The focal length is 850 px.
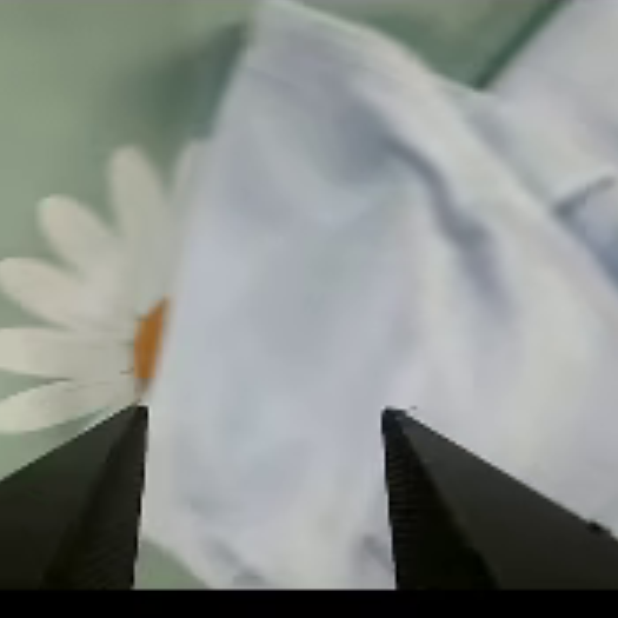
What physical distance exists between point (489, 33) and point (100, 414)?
160mm

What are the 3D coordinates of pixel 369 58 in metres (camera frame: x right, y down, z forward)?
(0.017, -0.071, 0.240)

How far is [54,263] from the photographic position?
21.7 cm

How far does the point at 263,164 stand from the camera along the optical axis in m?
0.235

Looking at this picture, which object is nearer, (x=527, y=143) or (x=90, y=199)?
(x=90, y=199)

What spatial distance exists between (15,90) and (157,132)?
0.120 ft

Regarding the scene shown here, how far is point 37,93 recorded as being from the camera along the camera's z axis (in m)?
0.202

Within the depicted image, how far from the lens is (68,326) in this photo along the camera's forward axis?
224 mm

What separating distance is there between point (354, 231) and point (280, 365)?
4.7 centimetres

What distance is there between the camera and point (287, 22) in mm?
226

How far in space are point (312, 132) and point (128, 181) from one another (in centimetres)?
5.5

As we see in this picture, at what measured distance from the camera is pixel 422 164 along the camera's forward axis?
0.260 m

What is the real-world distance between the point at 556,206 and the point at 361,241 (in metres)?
0.075

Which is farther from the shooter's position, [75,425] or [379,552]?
[379,552]

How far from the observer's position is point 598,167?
0.962 ft

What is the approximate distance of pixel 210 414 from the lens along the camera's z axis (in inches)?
10.05

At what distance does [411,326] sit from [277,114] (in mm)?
85

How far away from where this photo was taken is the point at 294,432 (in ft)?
0.891

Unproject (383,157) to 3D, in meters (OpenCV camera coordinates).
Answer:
(0.022, -0.045, 0.253)

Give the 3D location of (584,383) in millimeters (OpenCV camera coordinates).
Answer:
(103, 28, 322)
